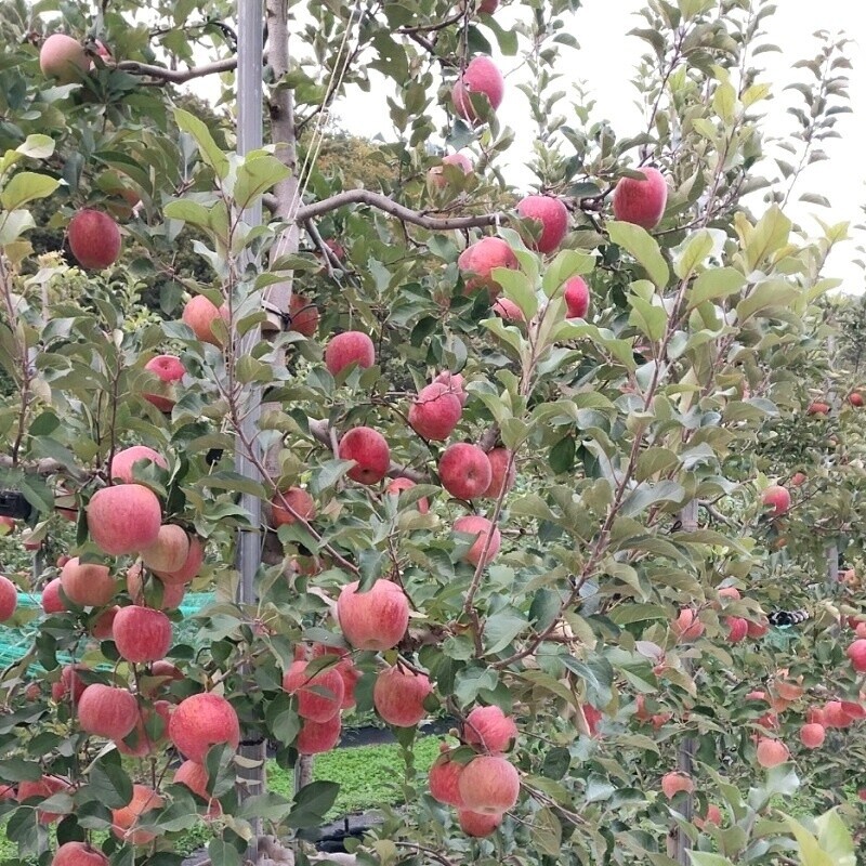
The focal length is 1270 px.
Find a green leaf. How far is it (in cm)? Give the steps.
Pixel: (202, 142)
Edges: (179, 108), (226, 174)
Size in the image = √((226 − 179)² + (174 − 108)²) = 81 px
Physical size ≈ 8.0 cm
Distance from the camera = focal length × physical size ÷ size in the image = 1270 × 8.0 ÷ 81 = 125.4 cm
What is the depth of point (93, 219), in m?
1.773
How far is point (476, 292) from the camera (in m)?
1.711
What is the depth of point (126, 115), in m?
1.789
